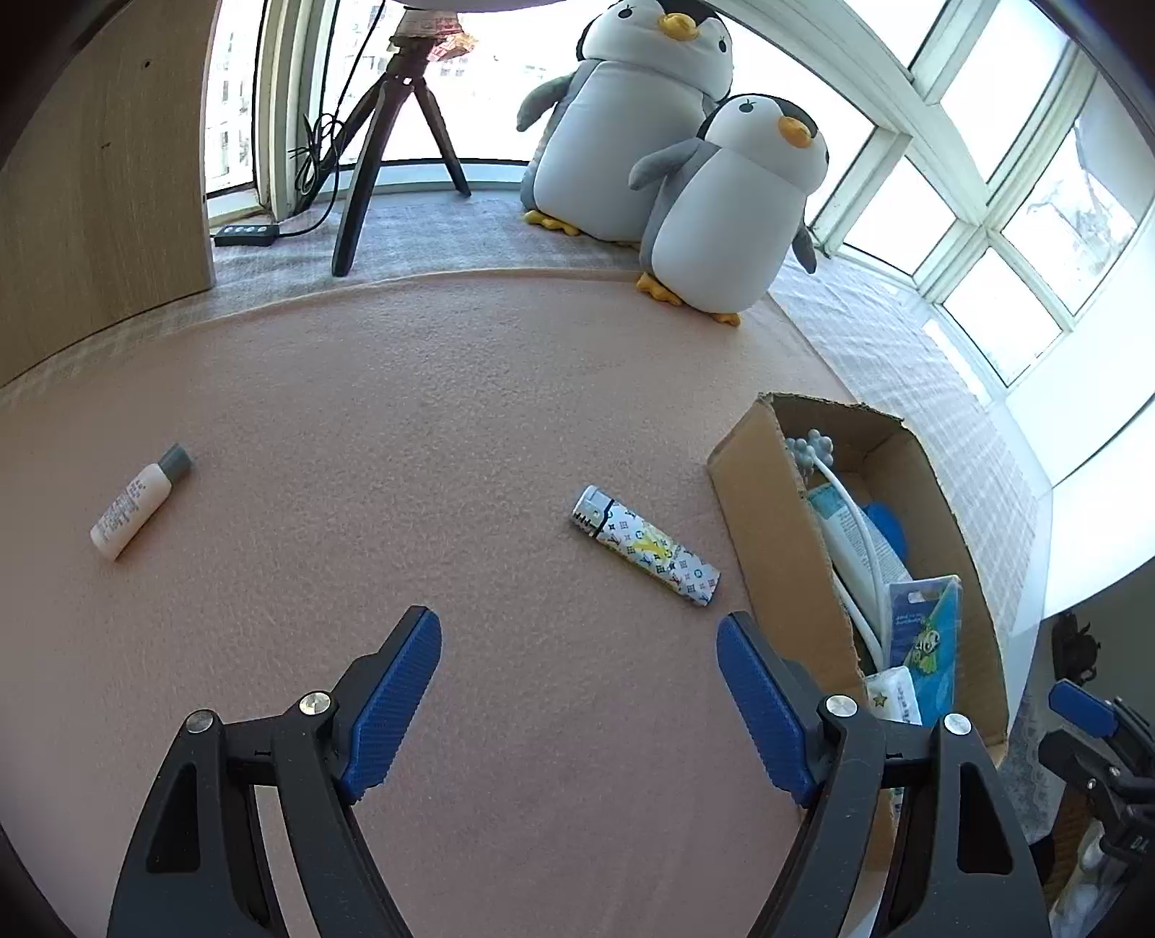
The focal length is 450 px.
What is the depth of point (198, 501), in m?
0.159
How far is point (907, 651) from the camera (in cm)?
18.2
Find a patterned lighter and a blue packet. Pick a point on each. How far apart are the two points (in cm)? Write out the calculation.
Patterned lighter: pixel (599, 516), depth ~ 21.2 cm
Blue packet: pixel (924, 607), depth ~ 18.7 cm
Difference across the image ~ 19.0 cm
Depth difference = 21.2 - 18.7 = 2.5 cm
Distance = sqrt(difference across the image**2 + depth difference**2) = sqrt(19.0**2 + 2.5**2) = 19.2 cm
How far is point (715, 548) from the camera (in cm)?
23.5
